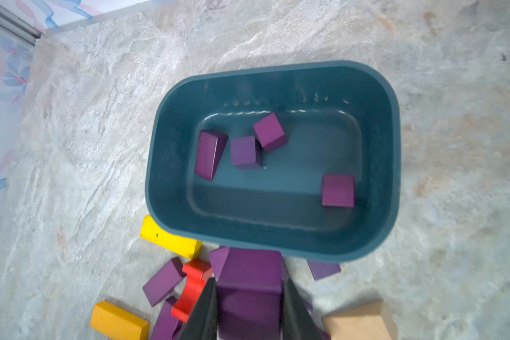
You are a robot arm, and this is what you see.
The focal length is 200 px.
<question>In a horizontally flipped copy of this image, which side of the orange block seen at (181, 310) would the purple cube seen at (267, 127) be on, left or right?
[A] left [B] right</question>
<answer>A</answer>
<question>If I add a logo on one half, which half keeps it off the part of the dark teal plastic tub seen at (334, 103), left or right?
[A] right [B] left</question>
<answer>B</answer>
<question>Working right-to-left across the frame, which of the tan block seen at (360, 328) and the orange block seen at (181, 310) gets handled last, the orange block seen at (181, 310) or the tan block seen at (360, 328)?
[A] the tan block [B] the orange block</question>
<answer>B</answer>
<question>After rotating the image 360 degrees, does the purple cube seen at (267, 127) appear to the left of the tan block seen at (360, 328)?
[A] yes [B] no</question>
<answer>A</answer>
<question>If a waterline drawn on the image rose steadily from its bottom edge, which of the purple cube seen at (267, 127) or the long purple brick seen at (170, 275) would it reach last?
[A] the long purple brick [B] the purple cube</question>
<answer>B</answer>
